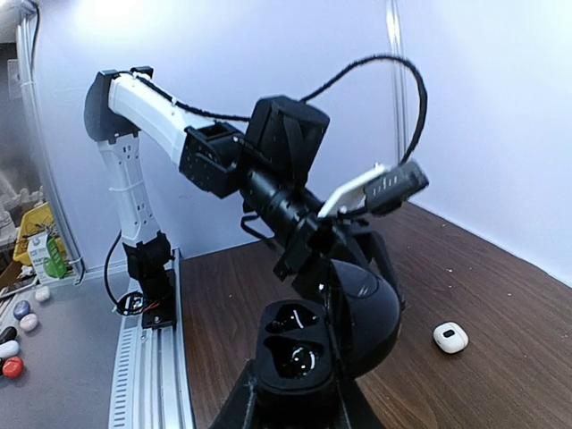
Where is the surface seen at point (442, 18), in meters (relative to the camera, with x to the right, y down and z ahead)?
(0.394, -0.502, 0.602)

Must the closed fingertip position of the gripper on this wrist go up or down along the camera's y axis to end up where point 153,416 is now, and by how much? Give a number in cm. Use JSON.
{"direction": "down", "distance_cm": 22.3}

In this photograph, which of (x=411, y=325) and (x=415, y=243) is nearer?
(x=411, y=325)

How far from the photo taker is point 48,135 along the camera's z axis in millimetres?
566

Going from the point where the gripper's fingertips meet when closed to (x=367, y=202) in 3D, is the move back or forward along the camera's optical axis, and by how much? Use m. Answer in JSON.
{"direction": "forward", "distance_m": 0.150}

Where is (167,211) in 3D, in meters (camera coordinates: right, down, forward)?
(-0.319, -0.003, 0.745)

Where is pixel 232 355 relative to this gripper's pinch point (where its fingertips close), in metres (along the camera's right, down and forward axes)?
(-0.092, 0.168, 0.341)

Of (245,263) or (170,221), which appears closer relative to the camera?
(245,263)

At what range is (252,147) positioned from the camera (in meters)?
0.297

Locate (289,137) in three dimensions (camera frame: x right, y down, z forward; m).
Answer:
(-0.001, -0.068, 0.267)

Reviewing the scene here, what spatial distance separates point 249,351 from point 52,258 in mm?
627

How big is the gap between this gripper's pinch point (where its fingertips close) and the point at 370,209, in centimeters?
17.3

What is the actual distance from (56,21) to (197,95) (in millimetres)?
430

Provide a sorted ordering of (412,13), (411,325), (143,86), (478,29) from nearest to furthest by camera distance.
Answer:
(143,86)
(411,325)
(478,29)
(412,13)

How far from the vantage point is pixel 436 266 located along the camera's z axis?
0.581 meters

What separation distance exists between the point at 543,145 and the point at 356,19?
0.598 metres

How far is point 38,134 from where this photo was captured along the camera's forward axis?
54.9cm

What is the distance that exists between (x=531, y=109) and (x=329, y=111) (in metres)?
0.521

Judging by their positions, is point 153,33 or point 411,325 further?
point 153,33

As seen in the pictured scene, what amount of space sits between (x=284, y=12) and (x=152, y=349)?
81.3cm

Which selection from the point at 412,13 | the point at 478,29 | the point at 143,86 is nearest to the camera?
the point at 143,86

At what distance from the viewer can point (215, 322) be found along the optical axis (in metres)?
0.509

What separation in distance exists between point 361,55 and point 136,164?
67.2 centimetres

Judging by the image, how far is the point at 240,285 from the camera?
0.612 m

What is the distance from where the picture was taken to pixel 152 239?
20.16 inches

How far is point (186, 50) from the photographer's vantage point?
0.626 meters

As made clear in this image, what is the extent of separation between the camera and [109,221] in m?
0.690
